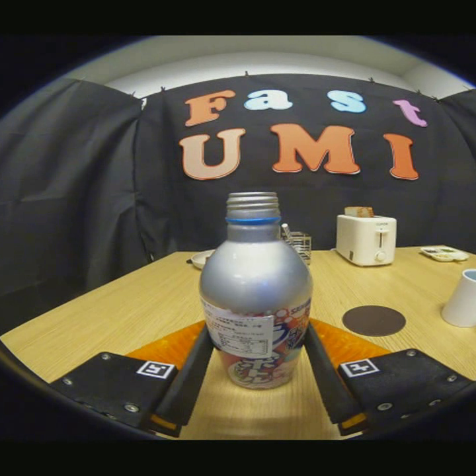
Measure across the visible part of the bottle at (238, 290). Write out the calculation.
Physical span ≈ 5.8 cm
Opposite edges: (199, 290), (311, 290)
Span in the image = 311 − 199 = 112 px
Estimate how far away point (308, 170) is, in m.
0.794
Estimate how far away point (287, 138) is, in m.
0.780
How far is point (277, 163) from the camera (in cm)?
81.8
